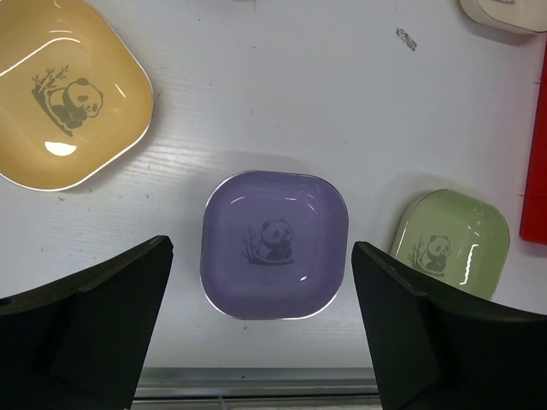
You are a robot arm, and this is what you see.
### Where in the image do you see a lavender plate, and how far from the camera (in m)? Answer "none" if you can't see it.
<273, 244>, 0.353 metres

